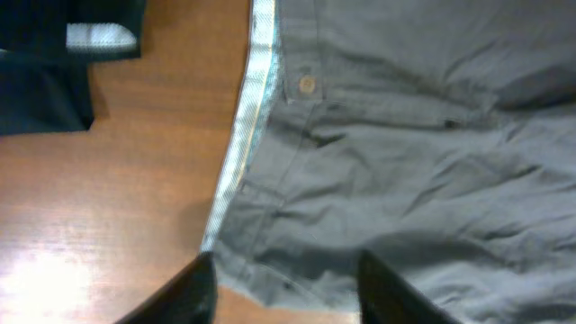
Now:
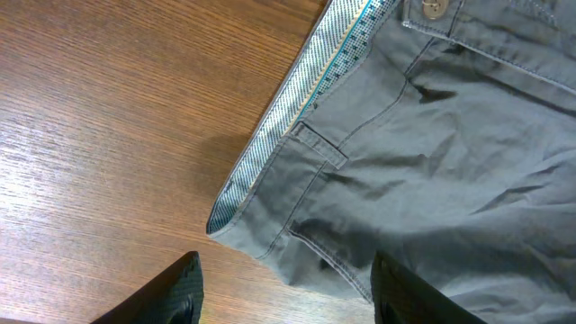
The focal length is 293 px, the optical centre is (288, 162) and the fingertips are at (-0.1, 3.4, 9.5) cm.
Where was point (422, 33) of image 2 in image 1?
[306, 102]
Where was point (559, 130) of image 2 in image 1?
[438, 140]
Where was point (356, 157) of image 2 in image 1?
[291, 195]
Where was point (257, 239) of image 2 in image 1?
[228, 272]
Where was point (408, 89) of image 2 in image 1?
[305, 141]
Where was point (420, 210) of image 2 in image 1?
[356, 224]
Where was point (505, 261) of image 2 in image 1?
[443, 251]
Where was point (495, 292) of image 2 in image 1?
[449, 282]
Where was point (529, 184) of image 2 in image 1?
[436, 184]
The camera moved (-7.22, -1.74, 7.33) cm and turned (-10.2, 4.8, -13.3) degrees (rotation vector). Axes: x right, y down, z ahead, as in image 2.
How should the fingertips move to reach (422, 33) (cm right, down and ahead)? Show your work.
In image 1: (306, 102)
Lens distortion: small
Without the rotation = (306, 102) rotated by (10.2, -4.8, 13.3) degrees = (302, 49)
Parallax in x = 302 − 422 = -120 px
Pixels from centre = 302 − 288 = 14 px
Depth = (focal length × move right − pixels from centre × move ahead) / parallax = (293 × (-7.22) − 14 × 7.33) / (-120) = (-2115.46 − 102.62) / (-120) = -2218.08 / (-120) = 18.5 cm
Right of the camera = (x − centre x) × depth / focal length = (422 − 288) × 18.5 / 293 = 8.5 cm
Down from the camera = (y − centre y) × depth / focal length = (33 − 162) × 18.5 / 293 = -8.1 cm
Offset = (right, down, depth) − fingertips = (8.5, -8.1, 18.5) − (-0.1, 3.4, 9.5) = (8.6, -11.5, 9.0) cm
Between the fingers? no
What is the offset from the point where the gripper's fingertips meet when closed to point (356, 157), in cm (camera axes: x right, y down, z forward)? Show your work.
In image 1: (291, 195)
Lens distortion: small
Without the rotation = (291, 195) rotated by (10.2, -4.8, 13.3) degrees = (265, 140)
Parallax in x = 265 − 356 = -91 px
Pixels from centre = 265 − 288 = -23 px
Depth = (focal length × move right − pixels from centre × move ahead) / parallax = (293 × (-7.22) − (-23) × 7.33) / (-91) = (-2115.46 − (-168.59)) / (-91) = -1946.87 / (-91) = 21.4 cm
Right of the camera = (x − centre x) × depth / focal length = (356 − 288) × 21.4 / 293 = 5.0 cm
Down from the camera = (y − centre y) × depth / focal length = (157 − 162) × 21.4 / 293 = -0.4 cm
Offset = (right, down, depth) − fingertips = (5.0, -0.4, 21.4) − (-0.1, 3.4, 9.5) = (5.1, -3.8, 11.9) cm
Between the fingers? no
